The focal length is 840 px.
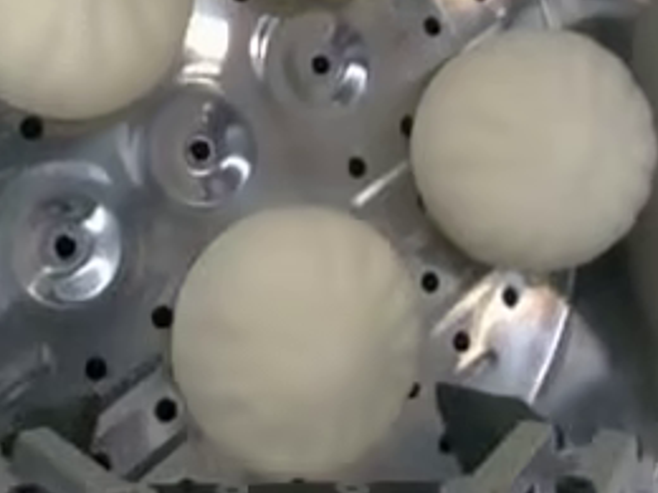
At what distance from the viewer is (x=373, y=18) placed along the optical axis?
28.2cm

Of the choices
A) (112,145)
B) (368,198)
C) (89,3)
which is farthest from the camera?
(368,198)

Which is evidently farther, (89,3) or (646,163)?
(646,163)

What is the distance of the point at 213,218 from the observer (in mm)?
257

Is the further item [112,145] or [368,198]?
[368,198]

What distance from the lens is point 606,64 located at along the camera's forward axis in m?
0.260

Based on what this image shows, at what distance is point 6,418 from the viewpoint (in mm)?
230

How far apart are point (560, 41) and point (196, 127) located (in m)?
0.117

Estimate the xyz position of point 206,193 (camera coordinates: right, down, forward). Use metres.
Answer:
(-0.039, -0.017, 0.257)

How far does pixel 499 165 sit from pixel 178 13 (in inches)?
4.23

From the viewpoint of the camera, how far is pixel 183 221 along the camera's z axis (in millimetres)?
253

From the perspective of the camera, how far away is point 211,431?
22.7 cm

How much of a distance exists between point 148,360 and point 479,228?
110 mm

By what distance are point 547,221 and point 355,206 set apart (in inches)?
2.31

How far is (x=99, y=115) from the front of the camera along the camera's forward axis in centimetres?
24.7

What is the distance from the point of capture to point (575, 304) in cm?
27.7

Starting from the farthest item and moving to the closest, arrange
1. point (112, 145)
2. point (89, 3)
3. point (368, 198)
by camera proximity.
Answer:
point (368, 198), point (112, 145), point (89, 3)

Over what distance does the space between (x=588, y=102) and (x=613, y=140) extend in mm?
14

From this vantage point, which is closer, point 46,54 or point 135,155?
point 46,54

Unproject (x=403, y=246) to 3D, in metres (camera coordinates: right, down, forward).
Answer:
(0.023, 0.000, 0.275)

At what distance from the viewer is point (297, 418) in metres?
0.220

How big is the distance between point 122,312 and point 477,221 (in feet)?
0.371

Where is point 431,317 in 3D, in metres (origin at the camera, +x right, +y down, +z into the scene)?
(0.032, 0.023, 0.276)
